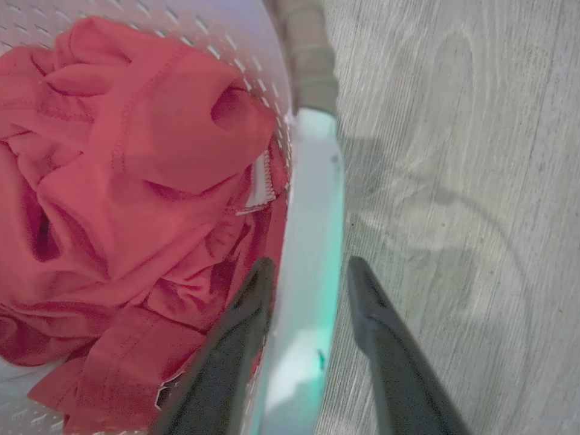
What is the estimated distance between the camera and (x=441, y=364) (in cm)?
21.6

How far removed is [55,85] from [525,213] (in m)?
0.294

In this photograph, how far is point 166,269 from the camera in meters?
0.148

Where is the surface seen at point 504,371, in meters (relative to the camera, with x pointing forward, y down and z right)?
(0.212, 0.116, 0.160)

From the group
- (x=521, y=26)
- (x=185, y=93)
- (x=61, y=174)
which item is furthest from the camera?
(x=521, y=26)

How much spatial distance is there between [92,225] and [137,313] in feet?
0.169

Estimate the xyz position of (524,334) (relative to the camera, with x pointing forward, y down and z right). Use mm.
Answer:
(210, 87, 174)

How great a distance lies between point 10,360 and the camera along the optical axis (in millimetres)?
154

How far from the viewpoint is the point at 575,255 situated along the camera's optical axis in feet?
0.671

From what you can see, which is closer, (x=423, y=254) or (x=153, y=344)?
(x=153, y=344)

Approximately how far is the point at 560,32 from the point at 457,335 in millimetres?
235

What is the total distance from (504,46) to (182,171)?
23.8 centimetres

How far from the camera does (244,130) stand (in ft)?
0.415

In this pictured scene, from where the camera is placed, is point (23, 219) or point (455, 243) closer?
point (23, 219)

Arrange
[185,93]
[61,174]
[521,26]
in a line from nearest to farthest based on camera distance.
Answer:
1. [185,93]
2. [61,174]
3. [521,26]

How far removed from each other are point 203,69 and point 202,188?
1.86 inches

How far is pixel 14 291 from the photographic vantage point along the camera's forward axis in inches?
5.69

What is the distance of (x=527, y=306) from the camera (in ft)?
0.685

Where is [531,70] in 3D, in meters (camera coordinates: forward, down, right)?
(0.201, -0.107, 0.175)

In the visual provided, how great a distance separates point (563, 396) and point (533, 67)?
24.8 centimetres

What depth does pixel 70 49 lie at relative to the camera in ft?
0.432

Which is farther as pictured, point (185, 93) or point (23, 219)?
point (23, 219)

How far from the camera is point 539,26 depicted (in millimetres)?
199
